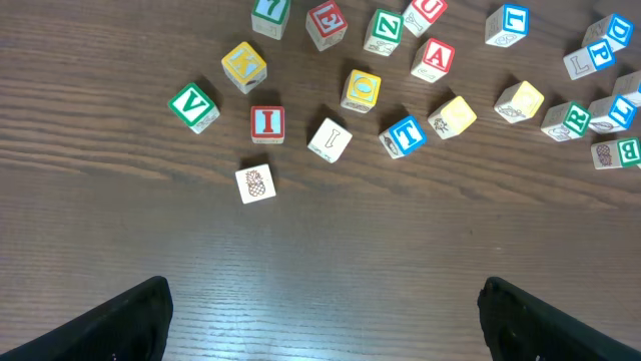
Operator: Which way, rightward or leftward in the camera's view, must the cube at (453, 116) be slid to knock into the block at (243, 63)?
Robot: leftward
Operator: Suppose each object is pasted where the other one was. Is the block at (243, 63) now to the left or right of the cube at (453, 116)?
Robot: right
